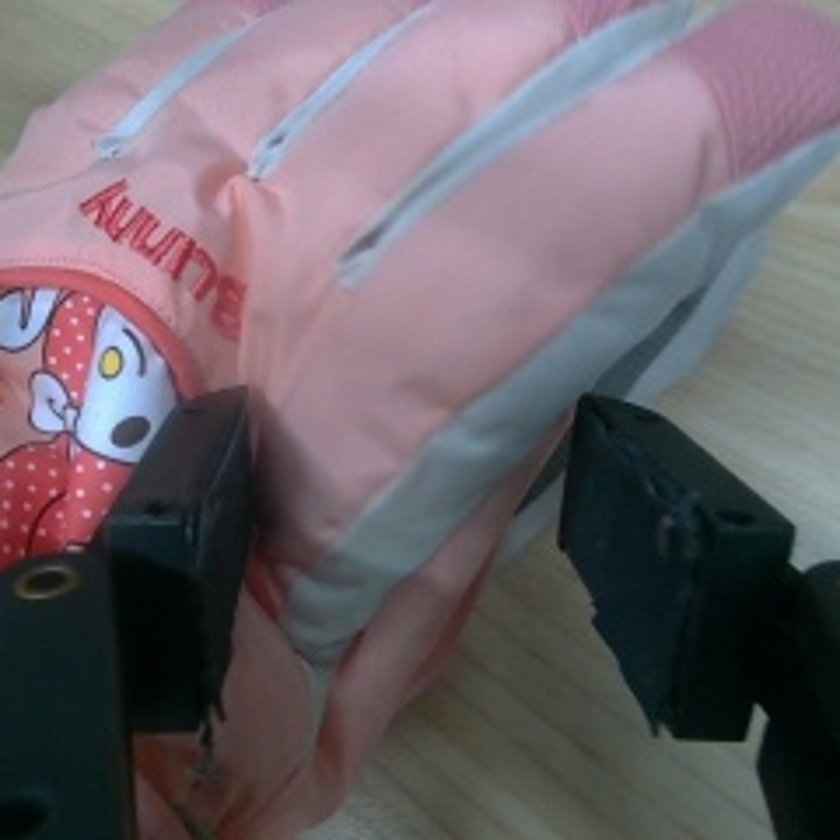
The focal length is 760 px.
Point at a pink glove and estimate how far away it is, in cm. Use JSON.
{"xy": [400, 211], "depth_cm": 8.4}
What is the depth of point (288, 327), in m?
0.089
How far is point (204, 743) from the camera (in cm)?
8.1
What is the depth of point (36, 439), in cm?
9.2
